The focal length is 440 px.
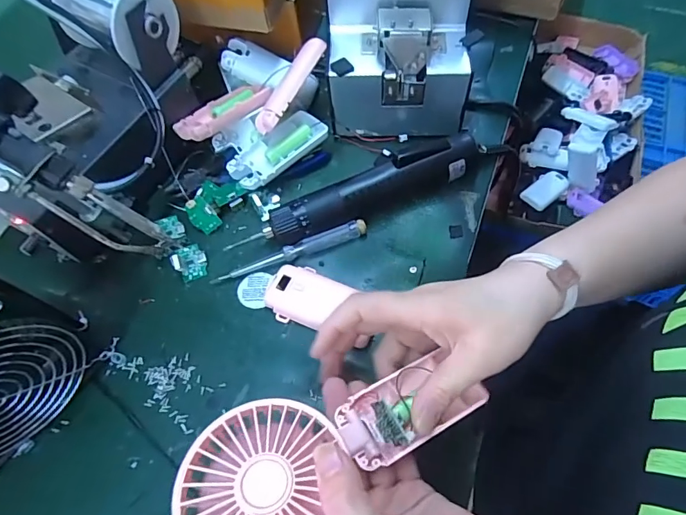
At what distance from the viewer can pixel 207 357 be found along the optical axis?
0.36 metres

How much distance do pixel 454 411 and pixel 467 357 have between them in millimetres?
42

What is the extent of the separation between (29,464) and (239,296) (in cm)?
19.0

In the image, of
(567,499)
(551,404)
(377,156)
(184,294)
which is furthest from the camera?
(377,156)

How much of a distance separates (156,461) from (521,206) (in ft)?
2.11

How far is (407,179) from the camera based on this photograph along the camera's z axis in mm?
389

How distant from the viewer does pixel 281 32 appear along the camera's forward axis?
46.0cm

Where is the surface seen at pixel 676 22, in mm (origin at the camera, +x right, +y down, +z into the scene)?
(1256, -880, 1589)

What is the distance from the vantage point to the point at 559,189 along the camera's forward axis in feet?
2.32

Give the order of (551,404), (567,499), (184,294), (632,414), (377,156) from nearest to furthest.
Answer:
(632,414)
(567,499)
(551,404)
(184,294)
(377,156)

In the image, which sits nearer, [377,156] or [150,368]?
[150,368]

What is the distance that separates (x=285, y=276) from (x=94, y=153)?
0.18m

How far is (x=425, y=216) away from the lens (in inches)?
15.81

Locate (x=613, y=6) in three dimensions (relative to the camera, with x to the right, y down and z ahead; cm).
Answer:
(97.2, -89.8, 153.9)

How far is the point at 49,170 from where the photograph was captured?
0.26m

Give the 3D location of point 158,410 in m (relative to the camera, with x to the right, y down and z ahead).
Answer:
(-0.140, 0.118, 0.343)

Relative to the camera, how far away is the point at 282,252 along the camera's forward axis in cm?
38.7

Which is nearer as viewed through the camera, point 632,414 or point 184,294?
point 632,414

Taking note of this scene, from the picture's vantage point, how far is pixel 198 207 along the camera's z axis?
1.325 ft

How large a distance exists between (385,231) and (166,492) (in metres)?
0.27

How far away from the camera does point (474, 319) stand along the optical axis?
25.5cm

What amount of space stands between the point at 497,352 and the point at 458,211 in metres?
0.18

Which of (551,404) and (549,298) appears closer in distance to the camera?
(549,298)
